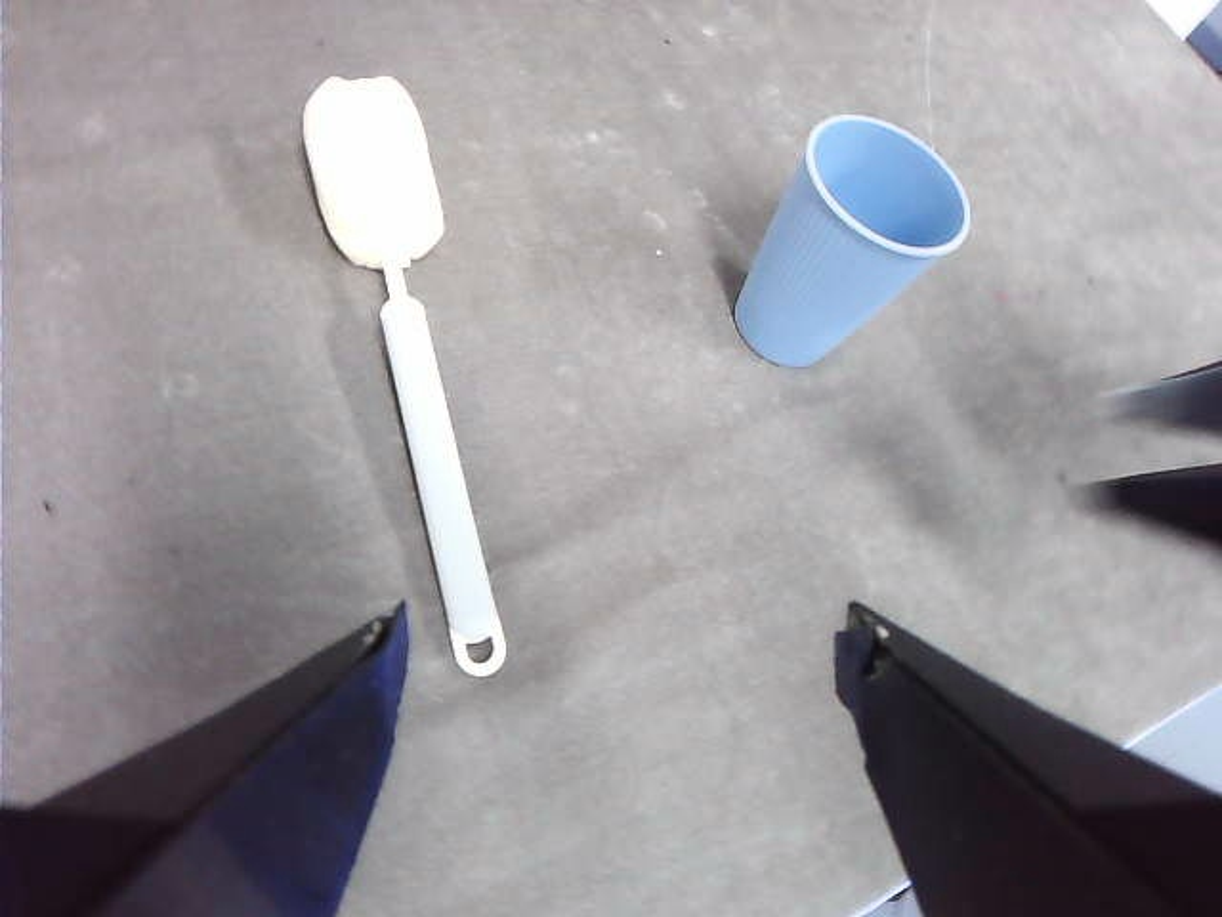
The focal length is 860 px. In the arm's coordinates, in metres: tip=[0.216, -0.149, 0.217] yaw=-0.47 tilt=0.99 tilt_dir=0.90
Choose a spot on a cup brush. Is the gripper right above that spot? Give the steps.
Cup brush: pixel (413, 342)
Where the gripper would land: (451, 868)
Offset right in the image ≈ -0.042 m
Offset up in the image ≈ 0.197 m
Image right, in the arm's axes = (cos(yaw), sin(yaw)) = (cos(-0.47), sin(-0.47)) = (0.892, -0.453)
Image up, in the arm's axes = (-sin(yaw), cos(yaw)) = (0.453, 0.892)
Move = offset right × image right + offset up × image up = -0.042 × (0.892, -0.453) + 0.197 × (0.453, 0.892) = (0.052, 0.195) m
New position = tip + move = (0.216, -0.149) + (0.052, 0.195) = (0.268, 0.046) m
Length of the move = √(0.052² + 0.195²) = 0.202 m
Lined up (within 0.02 m)? 0.202 ≥ 0.02, so no
